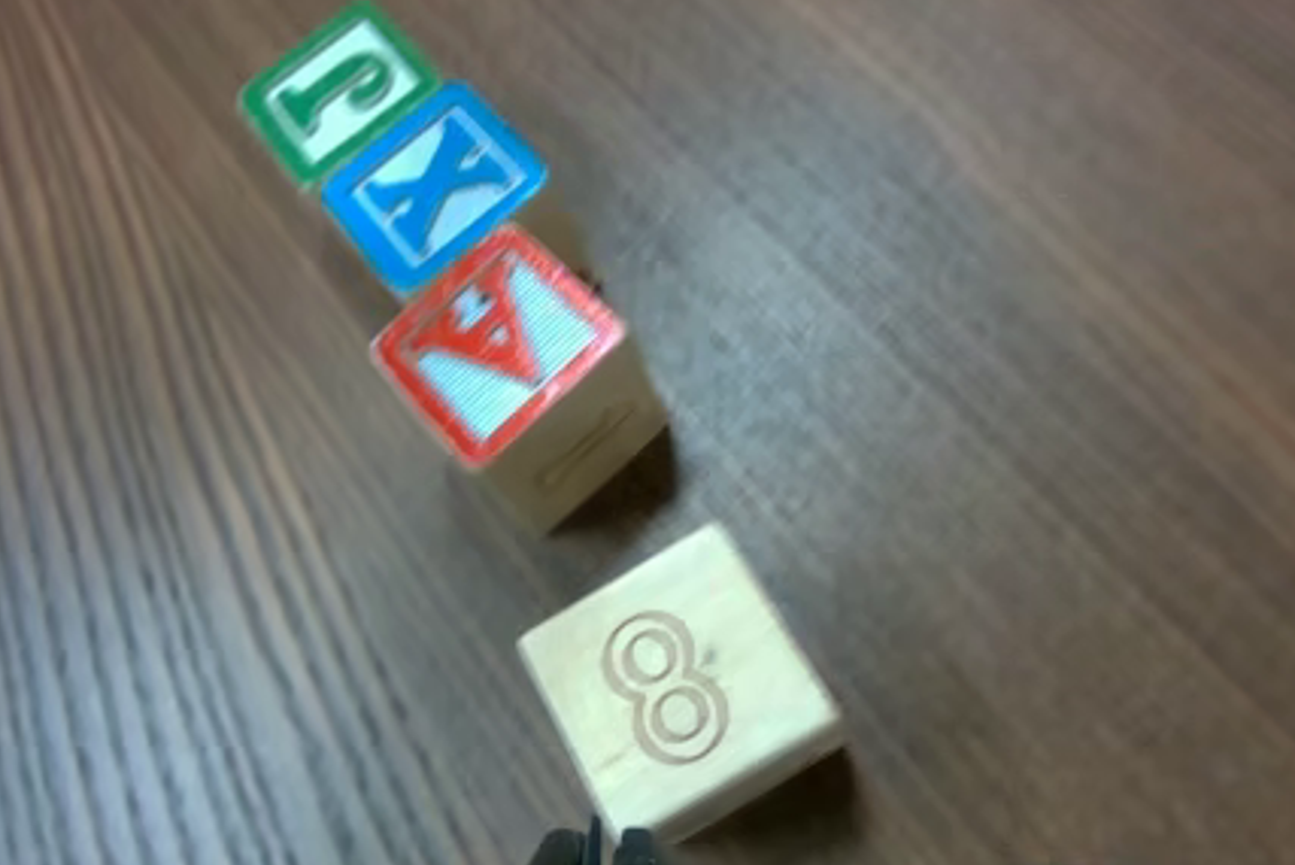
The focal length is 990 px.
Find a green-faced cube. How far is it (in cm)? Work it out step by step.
Location: (353, 77)
Edges: (270, 143), (403, 37)
Size in the image = √((403 − 270)² + (143 − 37)²) = 170 px
True size ≈ 2.9 cm
Depth = focal length × true size / size in the image = 990 × 2.9 / 170 = 16.9 cm
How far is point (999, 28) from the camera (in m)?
0.172
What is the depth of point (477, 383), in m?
0.140
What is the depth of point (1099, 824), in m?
0.129
